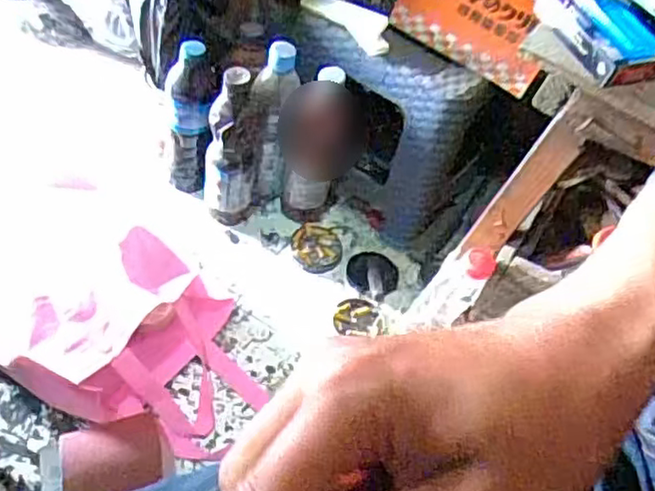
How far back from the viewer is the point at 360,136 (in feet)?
2.813

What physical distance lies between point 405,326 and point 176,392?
0.901 ft

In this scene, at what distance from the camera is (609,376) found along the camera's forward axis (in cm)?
20.4

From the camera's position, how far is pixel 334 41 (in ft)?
2.645

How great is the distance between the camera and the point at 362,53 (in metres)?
0.802

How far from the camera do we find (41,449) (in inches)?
26.38

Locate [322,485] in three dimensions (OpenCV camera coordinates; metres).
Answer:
(-0.001, 0.066, 0.178)

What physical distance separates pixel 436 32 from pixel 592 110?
0.324 m

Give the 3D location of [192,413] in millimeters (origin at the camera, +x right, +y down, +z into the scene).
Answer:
(-156, 194, 735)

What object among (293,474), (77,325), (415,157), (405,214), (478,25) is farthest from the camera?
(405,214)

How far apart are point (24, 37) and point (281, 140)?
0.519 m

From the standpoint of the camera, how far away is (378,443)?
18.0 cm

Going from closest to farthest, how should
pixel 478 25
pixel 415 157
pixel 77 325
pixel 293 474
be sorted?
pixel 293 474, pixel 77 325, pixel 478 25, pixel 415 157

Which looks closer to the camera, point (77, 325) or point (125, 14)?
point (77, 325)

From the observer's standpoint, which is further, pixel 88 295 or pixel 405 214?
pixel 405 214

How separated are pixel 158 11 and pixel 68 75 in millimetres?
387

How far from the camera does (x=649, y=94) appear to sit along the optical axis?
0.505m

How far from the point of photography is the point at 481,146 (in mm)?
860

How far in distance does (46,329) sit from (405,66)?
1.621 feet

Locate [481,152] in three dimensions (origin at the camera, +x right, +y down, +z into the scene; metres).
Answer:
(0.188, -0.114, 0.871)

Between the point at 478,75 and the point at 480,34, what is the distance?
0.142ft

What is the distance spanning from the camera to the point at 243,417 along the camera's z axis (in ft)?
2.439

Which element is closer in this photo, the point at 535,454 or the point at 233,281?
the point at 535,454
